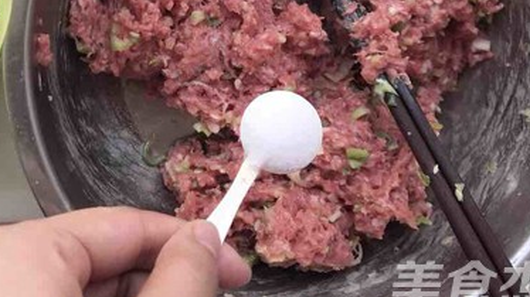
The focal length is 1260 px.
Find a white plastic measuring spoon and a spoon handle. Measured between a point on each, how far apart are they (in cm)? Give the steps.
White plastic measuring spoon: pixel (269, 146), depth ≈ 43.8 cm
Spoon handle: pixel (233, 198), depth ≈ 42.2 cm
Gap across the image ≈ 2.1 cm
Depth gap = 43.8 − 42.2 = 1.6 cm
Total distance = √(gap across the image² + depth gap²) = √(2.1² + 1.6²) = 2.6 cm
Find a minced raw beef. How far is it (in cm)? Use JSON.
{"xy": [286, 45], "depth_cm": 49.0}
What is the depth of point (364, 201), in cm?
47.5
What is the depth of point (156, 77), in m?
0.506
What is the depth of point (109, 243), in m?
0.387
